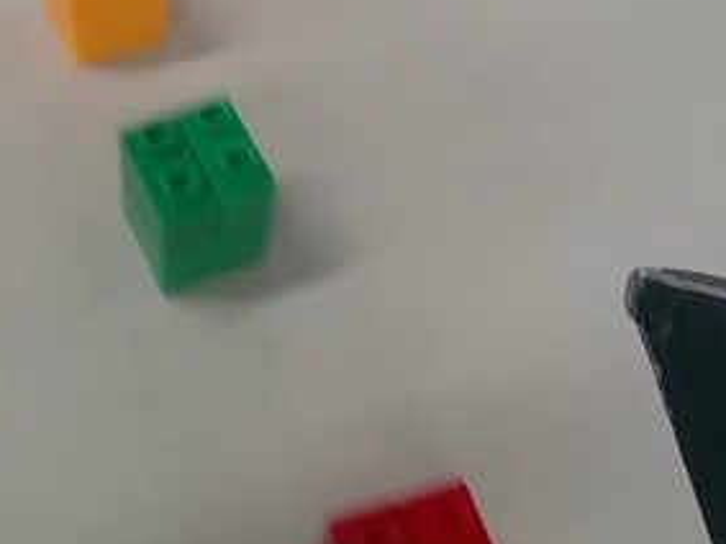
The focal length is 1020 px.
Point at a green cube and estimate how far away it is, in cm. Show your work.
Position in the image: (198, 186)
Endpoints: (170, 113), (226, 270)
Size in the image = √((226 - 170)² + (270 - 113)²) = 167 px
Physical size ≈ 4.4 cm
Depth = focal length · physical size / size in the image = 1020 · 4.4 / 167 = 26.9 cm
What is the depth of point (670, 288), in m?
0.097
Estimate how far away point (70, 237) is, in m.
0.274
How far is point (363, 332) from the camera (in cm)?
26.2
